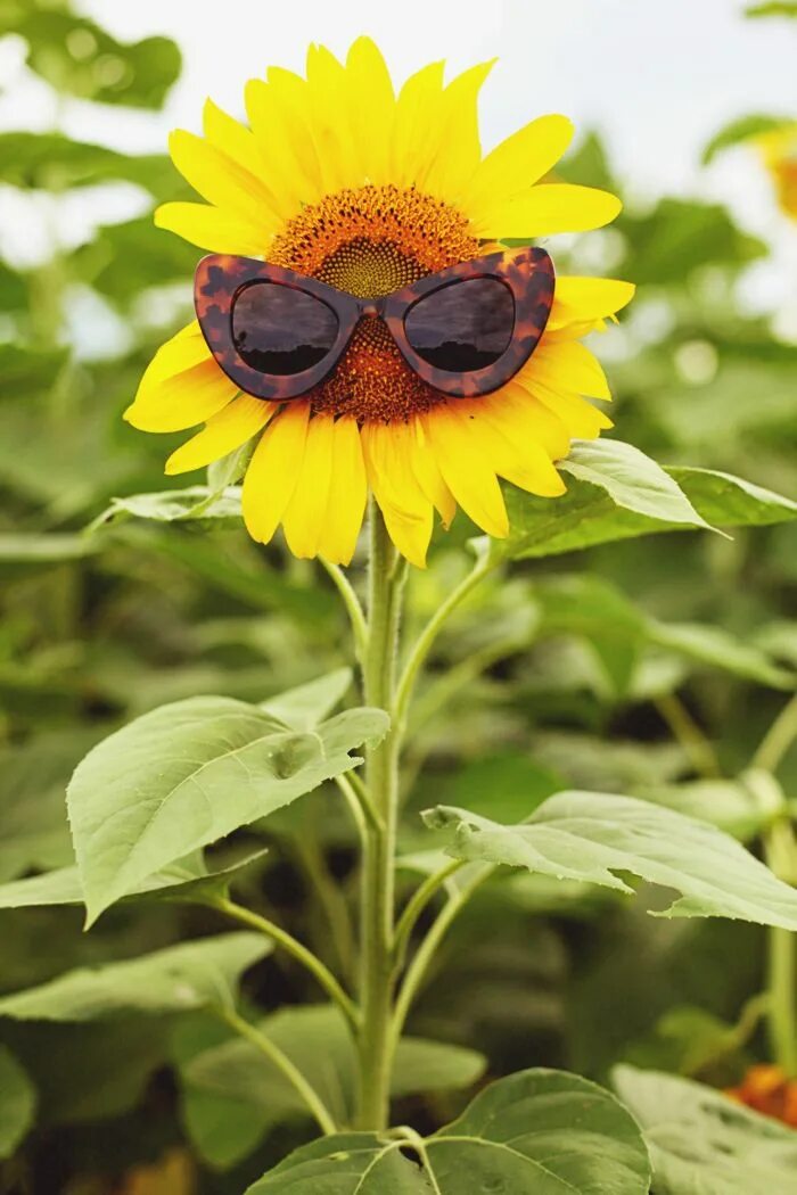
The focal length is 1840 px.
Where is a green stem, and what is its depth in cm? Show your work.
Position in the image: (381, 837)
Endpoints: (371, 502), (371, 1128)
Size in pixels = 1128 − 502 = 626 px
Physical size ≈ 29.0 cm
Distance = focal length × physical size ÷ size in pixels = 1840 × 29.0 ÷ 626 = 85.2 cm
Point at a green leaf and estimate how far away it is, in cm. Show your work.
Position in the image: (194, 783)
Endpoints: (74, 835), (380, 711)
Size in pixels = √((380 − 74)² + (835 − 711)²) = 330 px
Physical size ≈ 12.9 cm
Distance = focal length × physical size ÷ size in pixels = 1840 × 12.9 ÷ 330 = 71.9 cm
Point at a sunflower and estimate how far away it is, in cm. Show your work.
Position in the image: (377, 241)
Endpoints: (359, 41), (416, 565)
Size in pixels = √((416 − 359)² + (565 − 41)²) = 527 px
Physical size ≈ 21.7 cm
Distance = focal length × physical size ÷ size in pixels = 1840 × 21.7 ÷ 527 = 75.8 cm
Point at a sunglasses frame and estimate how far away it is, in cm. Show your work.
Position in the image: (391, 310)
Endpoints: (200, 324), (549, 313)
Size in pixels = √((549 − 200)² + (324 − 313)²) = 349 px
Physical size ≈ 13.8 cm
Distance = focal length × physical size ÷ size in pixels = 1840 × 13.8 ÷ 349 = 72.8 cm
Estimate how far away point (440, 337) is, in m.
0.73
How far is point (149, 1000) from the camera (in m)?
0.90
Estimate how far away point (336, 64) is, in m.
0.76
